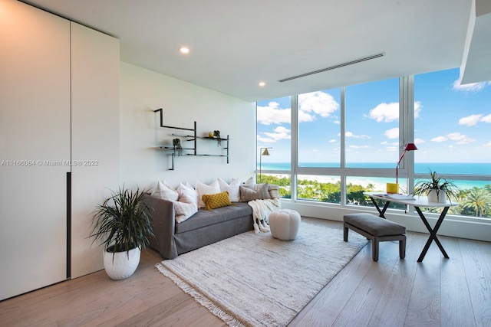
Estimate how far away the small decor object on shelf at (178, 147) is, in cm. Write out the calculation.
Edges: (174, 138), (179, 155)
Real size ≈ 31.5 cm
Size in the image = sqrt((179 - 174)^2 + (155 - 138)^2) = 18 px
Focal length ≈ 220 px
Distance = focal length * real size / size in the image = 220 * 31.5 / 18 = 385.0 cm
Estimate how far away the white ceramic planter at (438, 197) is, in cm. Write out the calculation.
Edges: (427, 196), (446, 196)
Real size ≈ 24.8 cm
Size in the image = 446 - 427 = 19 px
Distance = focal length * real size / size in the image = 220 * 24.8 / 19 = 287.2 cm
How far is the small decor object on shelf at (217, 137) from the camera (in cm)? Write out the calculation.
Edges: (216, 130), (219, 145)
Real size ≈ 33.2 cm
Size in the image = sqrt((219 - 216)^2 + (145 - 130)^2) = 15 px
Distance = focal length * real size / size in the image = 220 * 33.2 / 15 = 486.9 cm
